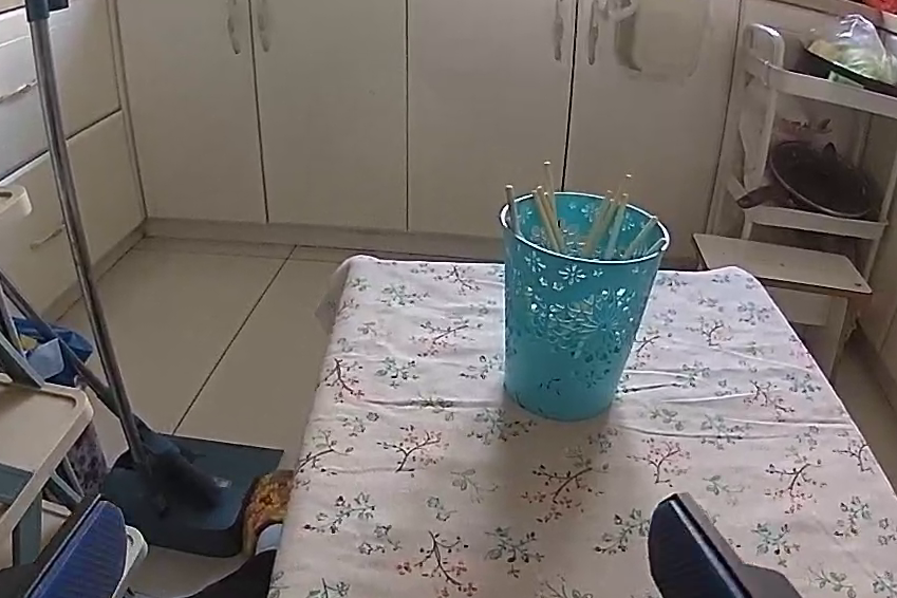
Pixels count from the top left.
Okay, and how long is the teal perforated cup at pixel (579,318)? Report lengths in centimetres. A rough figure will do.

I make the teal perforated cup at pixel (579,318) about 20 cm.

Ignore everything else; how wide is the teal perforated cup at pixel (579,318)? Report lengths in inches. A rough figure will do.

Somewhere near 5 in.

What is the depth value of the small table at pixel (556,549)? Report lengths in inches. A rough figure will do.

It's roughly 16 in from the lens.

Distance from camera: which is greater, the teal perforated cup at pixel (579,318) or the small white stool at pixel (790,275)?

The small white stool is the more distant one.

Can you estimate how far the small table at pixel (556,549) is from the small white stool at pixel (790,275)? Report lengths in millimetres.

That's roughly 969 mm.

